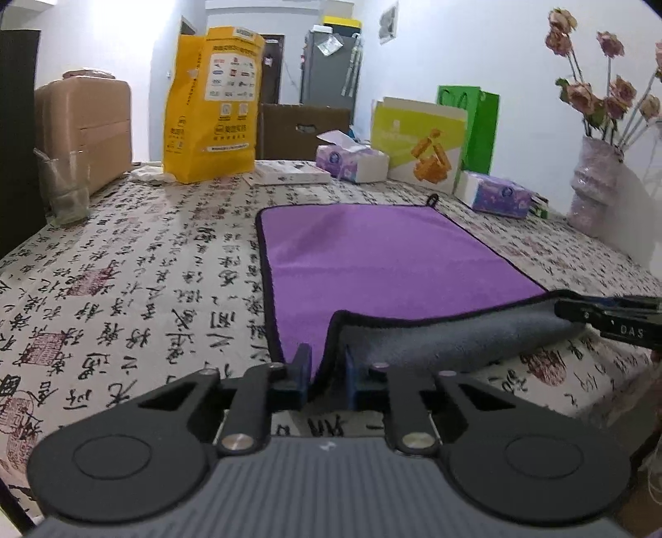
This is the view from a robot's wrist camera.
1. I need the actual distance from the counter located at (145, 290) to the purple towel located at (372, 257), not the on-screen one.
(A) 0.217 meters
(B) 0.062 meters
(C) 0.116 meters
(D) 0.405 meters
(A)
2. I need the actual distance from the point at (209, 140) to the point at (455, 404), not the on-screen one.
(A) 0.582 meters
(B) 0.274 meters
(A)
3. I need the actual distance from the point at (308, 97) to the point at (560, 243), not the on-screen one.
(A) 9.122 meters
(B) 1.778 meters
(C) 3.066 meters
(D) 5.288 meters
(C)
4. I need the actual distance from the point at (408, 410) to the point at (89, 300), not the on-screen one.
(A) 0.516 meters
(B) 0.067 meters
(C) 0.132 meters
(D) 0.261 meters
(D)
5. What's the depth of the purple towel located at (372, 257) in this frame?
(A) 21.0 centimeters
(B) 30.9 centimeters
(B)
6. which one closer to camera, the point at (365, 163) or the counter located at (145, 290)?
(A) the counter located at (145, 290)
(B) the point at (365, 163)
(A)
